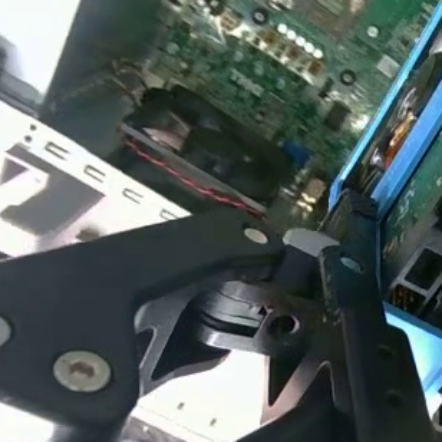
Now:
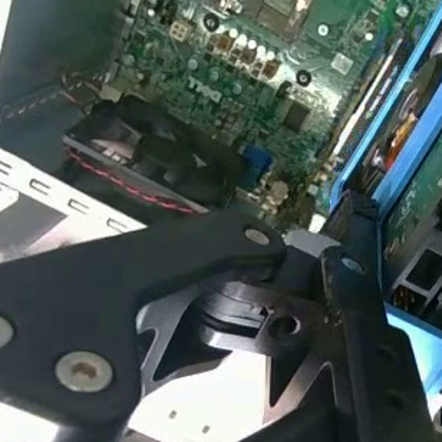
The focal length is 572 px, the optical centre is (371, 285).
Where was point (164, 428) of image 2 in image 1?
[173, 420]
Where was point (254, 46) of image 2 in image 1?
[302, 43]
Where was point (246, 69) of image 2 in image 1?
[290, 65]
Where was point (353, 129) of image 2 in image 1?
hidden
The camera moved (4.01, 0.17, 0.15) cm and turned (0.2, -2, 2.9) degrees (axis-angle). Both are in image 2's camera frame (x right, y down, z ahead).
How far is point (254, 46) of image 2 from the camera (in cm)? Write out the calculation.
In image 1: (302, 43)
Lens distortion: small
With the camera's turn undone = (302, 43) rotated by (-0.2, 2, -2.9) degrees = (310, 50)
Shift in x = 310 - 254 = 56 px
Pixels from centre = 310 - 371 = -61 px
Depth = (focal length * move right - pixels from centre * move ahead) / shift = (572 * 4.01 - (-61) * 0.15) / 56 = (2293.72 - (-9.15)) / 56 = 2302.87 / 56 = 41.1 cm
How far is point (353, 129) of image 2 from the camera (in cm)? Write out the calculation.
In image 1: hidden, so can't triangulate
Estimated depth ≈ 36.9 cm
